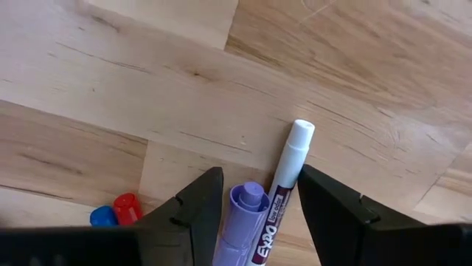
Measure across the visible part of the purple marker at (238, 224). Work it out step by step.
Actual size ≈ 1.4 cm
Edge pixels: (225, 221), (256, 229)
Size in pixels = sqrt((256 - 225)^2 + (229 - 221)^2) = 32 px
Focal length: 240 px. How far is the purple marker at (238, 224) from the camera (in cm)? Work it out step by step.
Distance = focal length * actual size / size in pixels = 240 * 1.4 / 32 = 10.5 cm
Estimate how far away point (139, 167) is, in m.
0.103
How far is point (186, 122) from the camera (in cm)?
9.7
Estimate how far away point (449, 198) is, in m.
0.134
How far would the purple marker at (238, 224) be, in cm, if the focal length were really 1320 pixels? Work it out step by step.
Distance = focal length * actual size / size in pixels = 1320 * 1.4 / 32 = 57.7 cm
